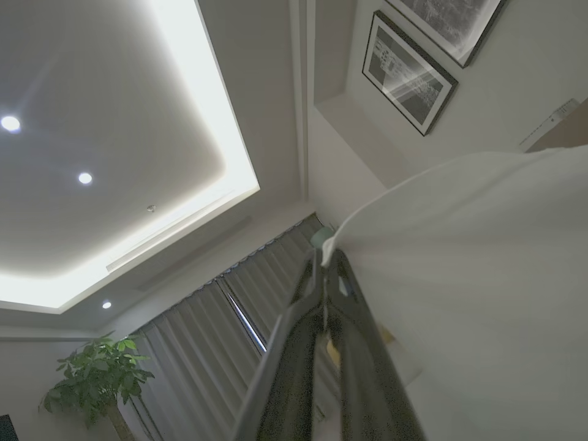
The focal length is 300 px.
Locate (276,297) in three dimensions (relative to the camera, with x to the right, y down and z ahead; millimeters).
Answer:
(-203, 920, 3549)

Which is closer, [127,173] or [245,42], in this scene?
[245,42]

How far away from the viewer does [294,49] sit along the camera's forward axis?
2.028m

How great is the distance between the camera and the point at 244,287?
3682 mm

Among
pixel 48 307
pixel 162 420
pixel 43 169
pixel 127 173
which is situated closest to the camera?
pixel 43 169

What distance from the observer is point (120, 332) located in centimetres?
351.5

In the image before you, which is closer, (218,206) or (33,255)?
(33,255)

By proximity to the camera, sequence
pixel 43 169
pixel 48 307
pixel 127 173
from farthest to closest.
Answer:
pixel 48 307, pixel 127 173, pixel 43 169

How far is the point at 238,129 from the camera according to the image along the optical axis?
2339mm

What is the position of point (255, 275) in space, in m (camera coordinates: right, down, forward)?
(-0.466, 0.678, 3.731)

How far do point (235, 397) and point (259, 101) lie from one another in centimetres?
297.5

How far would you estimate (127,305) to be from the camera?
140.96 inches

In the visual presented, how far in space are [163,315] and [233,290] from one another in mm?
853

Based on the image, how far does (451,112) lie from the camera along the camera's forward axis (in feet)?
4.880

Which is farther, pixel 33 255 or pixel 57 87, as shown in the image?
pixel 33 255

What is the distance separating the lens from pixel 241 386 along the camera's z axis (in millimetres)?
3218

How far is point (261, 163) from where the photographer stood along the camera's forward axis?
2912 mm

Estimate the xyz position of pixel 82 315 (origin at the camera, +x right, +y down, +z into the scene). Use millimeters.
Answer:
(-2175, 987, 3195)

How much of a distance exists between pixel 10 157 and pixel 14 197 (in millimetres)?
336

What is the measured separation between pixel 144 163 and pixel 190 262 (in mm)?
1601

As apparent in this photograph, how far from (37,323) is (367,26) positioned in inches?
141.71

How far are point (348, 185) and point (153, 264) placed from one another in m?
2.173

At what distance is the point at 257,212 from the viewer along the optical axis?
3632 millimetres
